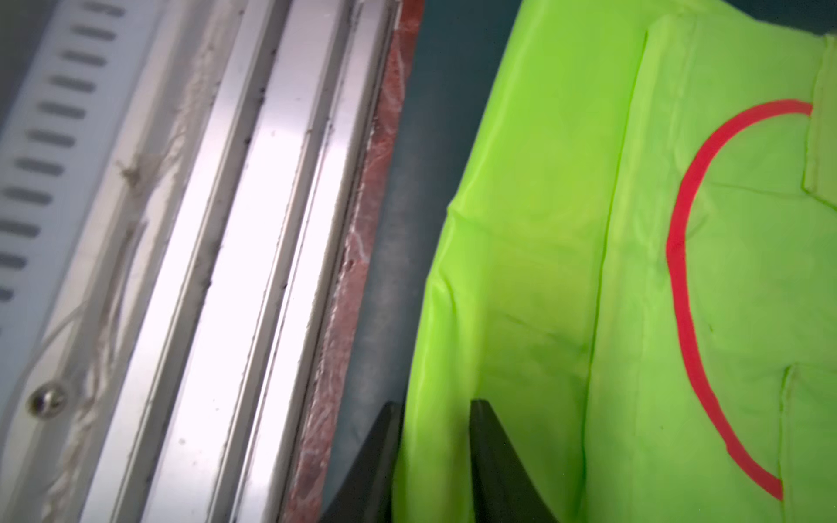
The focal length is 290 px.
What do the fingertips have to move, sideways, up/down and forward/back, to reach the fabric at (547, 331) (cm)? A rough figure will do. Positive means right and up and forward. (+5, +2, +2)
